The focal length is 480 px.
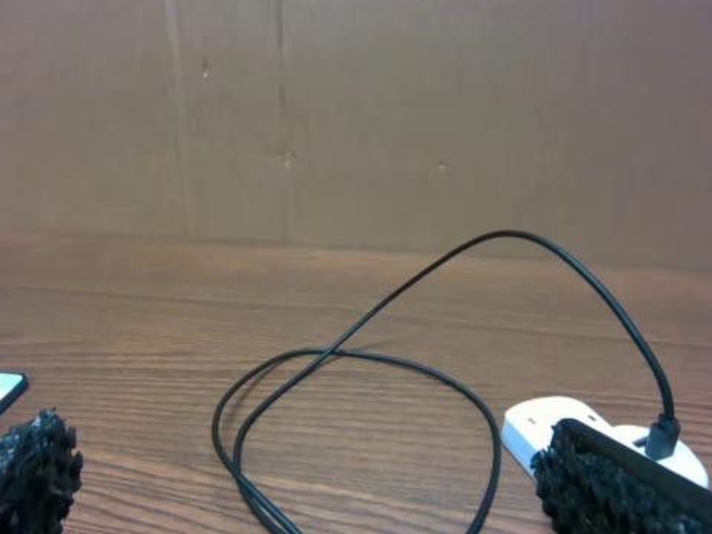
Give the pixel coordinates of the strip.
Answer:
(555,411)

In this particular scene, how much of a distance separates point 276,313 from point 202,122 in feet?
0.923

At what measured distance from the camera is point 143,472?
1.013 ft

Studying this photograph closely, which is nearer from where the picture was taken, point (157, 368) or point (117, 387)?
point (117, 387)

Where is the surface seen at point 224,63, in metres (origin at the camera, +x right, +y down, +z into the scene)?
(-0.159, -0.247, 0.570)

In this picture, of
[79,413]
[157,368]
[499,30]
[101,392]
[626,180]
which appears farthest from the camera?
[626,180]

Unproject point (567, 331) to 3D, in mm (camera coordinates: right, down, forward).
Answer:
(199, 61, 474)

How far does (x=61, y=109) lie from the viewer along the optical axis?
0.618m

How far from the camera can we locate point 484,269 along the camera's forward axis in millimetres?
591

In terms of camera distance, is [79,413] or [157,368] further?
[157,368]

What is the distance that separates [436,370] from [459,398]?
3.7 centimetres

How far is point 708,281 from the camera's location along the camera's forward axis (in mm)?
573

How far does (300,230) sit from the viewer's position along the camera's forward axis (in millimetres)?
645

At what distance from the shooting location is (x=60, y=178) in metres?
0.661

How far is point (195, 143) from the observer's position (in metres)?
0.614

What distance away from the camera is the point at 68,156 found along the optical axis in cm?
64.4

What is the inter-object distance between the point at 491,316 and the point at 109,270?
451 mm

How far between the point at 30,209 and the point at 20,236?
46mm
